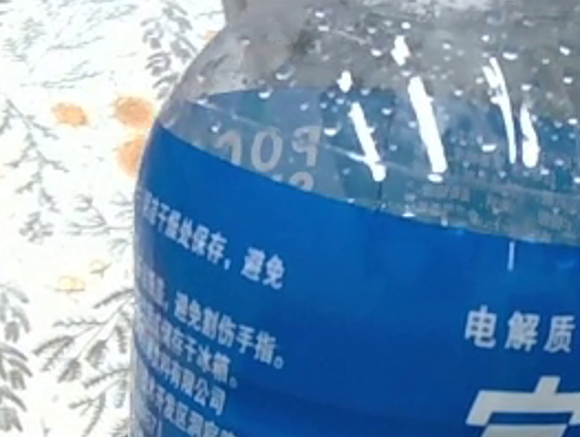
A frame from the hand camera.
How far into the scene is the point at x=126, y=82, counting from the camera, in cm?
58.3 cm
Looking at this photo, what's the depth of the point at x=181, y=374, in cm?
7.6 cm
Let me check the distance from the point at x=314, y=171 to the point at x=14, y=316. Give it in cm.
40.6 cm
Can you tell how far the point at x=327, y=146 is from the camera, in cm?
6.9 cm
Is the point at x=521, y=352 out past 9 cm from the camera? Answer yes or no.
No
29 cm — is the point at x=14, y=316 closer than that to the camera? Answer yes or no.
No
